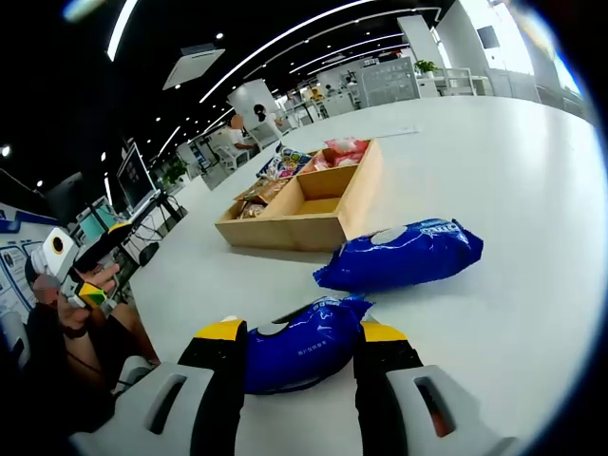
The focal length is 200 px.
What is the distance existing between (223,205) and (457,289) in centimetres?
51.8

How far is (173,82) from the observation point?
2174 millimetres

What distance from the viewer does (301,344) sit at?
8.7 centimetres

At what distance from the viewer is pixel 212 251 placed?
0.33 m

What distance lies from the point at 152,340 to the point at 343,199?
1.064ft

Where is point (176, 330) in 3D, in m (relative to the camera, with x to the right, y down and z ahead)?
(-0.164, 0.130, 0.204)

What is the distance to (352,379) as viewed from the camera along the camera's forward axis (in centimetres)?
10.0

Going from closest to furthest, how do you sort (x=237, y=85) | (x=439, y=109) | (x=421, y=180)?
(x=421, y=180), (x=439, y=109), (x=237, y=85)

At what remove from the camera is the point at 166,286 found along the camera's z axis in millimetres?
309

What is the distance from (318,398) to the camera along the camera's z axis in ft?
0.32

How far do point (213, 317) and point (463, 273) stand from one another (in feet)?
0.81

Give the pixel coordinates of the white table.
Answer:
(494, 153)

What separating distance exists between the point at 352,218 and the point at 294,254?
7.7cm

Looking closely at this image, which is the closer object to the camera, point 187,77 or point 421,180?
point 421,180

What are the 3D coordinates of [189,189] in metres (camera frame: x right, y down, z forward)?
(-1.152, -0.442, 1.825)

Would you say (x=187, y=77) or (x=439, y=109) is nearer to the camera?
(x=439, y=109)

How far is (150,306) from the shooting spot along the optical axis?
0.924 ft

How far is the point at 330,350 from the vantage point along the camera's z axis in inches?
3.32
